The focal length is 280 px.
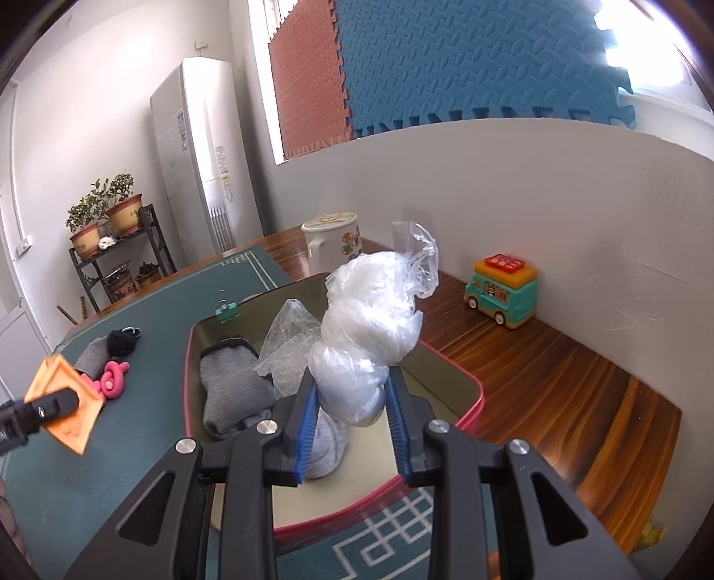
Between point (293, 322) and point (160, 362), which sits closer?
point (293, 322)

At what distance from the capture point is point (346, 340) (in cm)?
10.3

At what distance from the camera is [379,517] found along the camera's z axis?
0.438 feet

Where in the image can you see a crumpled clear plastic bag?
(371, 330)

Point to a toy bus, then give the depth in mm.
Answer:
(502, 290), 260 mm

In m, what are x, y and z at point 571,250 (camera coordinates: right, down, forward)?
(0.217, -0.053, 0.201)

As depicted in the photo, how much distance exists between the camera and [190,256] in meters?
1.413

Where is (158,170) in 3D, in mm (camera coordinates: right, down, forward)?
(-1259, -878, 1302)

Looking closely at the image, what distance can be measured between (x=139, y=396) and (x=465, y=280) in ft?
1.558

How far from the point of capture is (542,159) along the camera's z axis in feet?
0.623

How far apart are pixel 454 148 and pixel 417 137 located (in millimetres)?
74

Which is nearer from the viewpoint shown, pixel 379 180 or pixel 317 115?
pixel 379 180

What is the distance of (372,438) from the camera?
188 mm

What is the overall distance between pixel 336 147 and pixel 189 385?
0.575 m

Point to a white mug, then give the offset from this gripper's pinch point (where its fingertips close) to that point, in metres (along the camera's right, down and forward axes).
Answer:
(333, 243), offset (-0.026, -0.118, 0.233)

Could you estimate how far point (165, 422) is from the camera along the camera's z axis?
224 millimetres

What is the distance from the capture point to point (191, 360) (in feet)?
0.711

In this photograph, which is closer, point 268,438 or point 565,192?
point 268,438

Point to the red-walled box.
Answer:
[473,397]

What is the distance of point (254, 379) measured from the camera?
19.1 cm

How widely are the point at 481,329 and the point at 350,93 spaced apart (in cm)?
54.5
